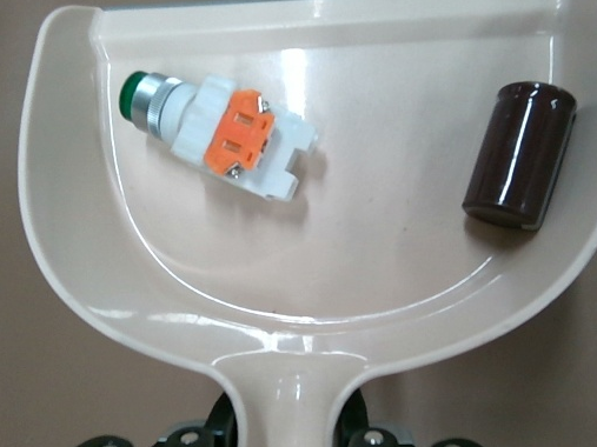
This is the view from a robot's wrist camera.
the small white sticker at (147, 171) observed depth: Not in frame.
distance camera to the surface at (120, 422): 30.7 cm.
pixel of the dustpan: (296, 314)
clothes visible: No.
